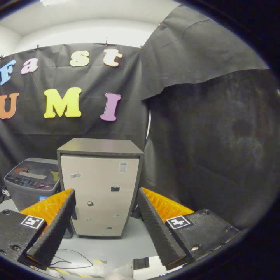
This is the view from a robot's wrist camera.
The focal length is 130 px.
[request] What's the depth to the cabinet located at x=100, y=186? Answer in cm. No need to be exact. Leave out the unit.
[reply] 55
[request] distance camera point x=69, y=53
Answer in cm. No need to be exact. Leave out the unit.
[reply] 80
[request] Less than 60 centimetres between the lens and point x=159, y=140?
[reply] Nope
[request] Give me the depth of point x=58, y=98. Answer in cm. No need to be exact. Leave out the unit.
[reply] 88
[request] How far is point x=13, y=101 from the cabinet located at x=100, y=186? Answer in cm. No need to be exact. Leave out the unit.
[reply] 125
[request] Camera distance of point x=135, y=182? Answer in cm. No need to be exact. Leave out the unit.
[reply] 59
